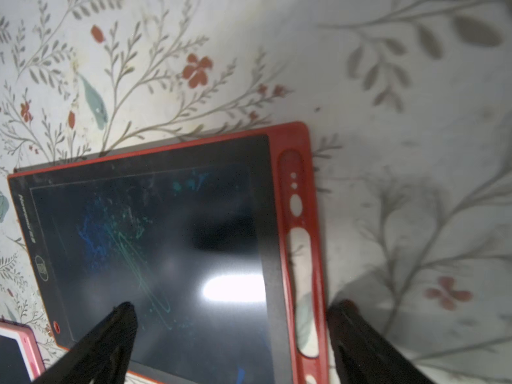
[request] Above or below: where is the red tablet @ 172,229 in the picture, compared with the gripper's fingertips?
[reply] above
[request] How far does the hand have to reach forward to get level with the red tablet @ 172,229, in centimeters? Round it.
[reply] 3 cm
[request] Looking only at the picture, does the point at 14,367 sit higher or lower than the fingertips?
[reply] lower
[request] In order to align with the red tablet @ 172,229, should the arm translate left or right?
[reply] left
